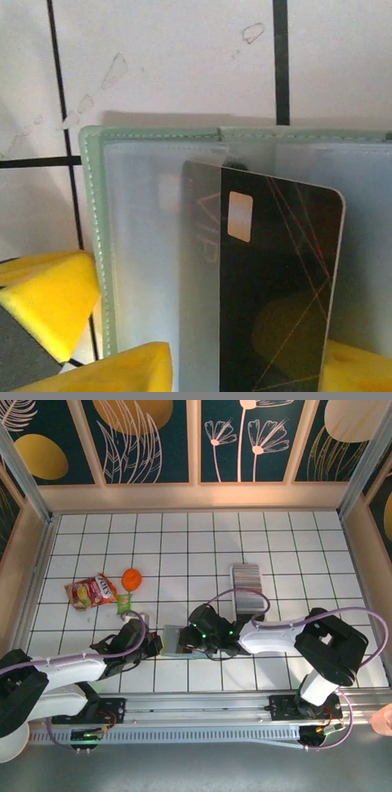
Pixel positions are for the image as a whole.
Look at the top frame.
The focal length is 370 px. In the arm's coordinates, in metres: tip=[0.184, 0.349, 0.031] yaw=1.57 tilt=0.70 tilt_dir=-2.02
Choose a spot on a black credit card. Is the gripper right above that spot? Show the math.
Black credit card: at (275, 305)
Where the gripper would land: (236, 360)
Gap right in the image: about 0.012 m
Gap up in the image: about 0.018 m
Image right, in the arm's axes = (cos(yaw), sin(yaw)) = (cos(1.57), sin(1.57)) = (0.001, 1.000)
Image up, in the arm's axes = (-sin(yaw), cos(yaw)) = (-1.000, 0.001)
Move = gap right * image right + gap up * image up = 0.012 * (0.001, 1.000) + 0.018 * (-1.000, 0.001) = (-0.018, 0.012) m
Goal = tip + move = (0.184, 0.349) + (-0.018, 0.012) = (0.166, 0.361) m
Distance to move = sqrt((-0.018)^2 + 0.012^2) = 0.022 m
Lined up (within 0.02 m)? 0.022 >= 0.02, so no
